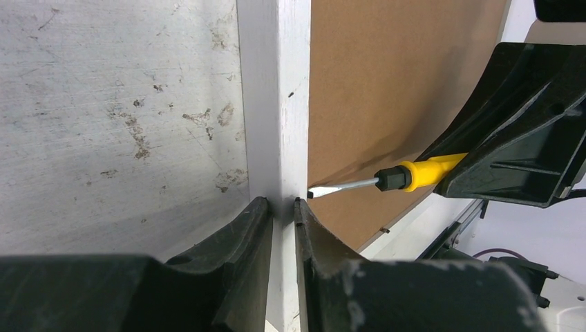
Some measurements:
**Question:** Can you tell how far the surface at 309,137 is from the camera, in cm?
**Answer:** 16.4 cm.

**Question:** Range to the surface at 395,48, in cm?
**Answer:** 19.6 cm.

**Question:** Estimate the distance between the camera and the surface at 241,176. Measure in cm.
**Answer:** 15.2 cm.

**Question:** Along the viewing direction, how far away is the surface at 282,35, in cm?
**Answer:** 11.5 cm.

